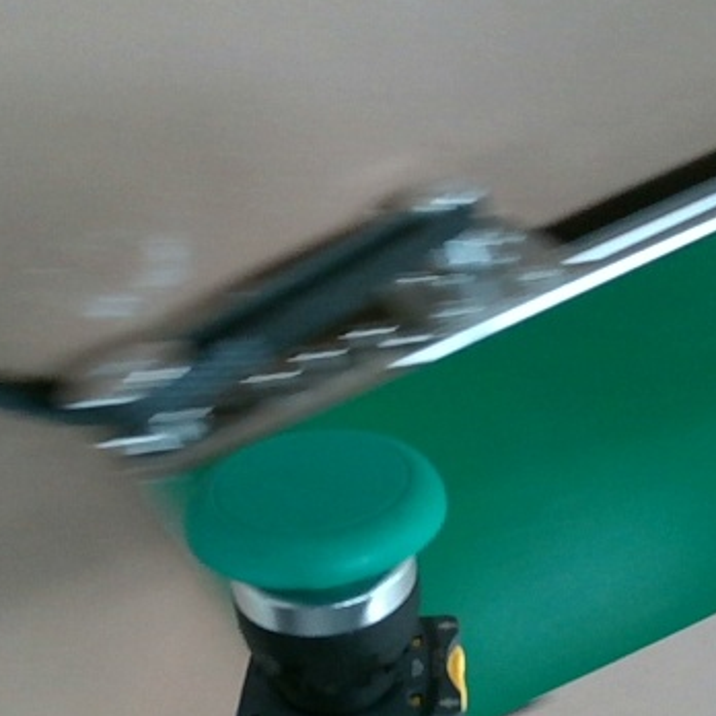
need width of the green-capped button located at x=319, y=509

approx. 3.6 cm

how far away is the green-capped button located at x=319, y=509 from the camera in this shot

approx. 11.0 cm

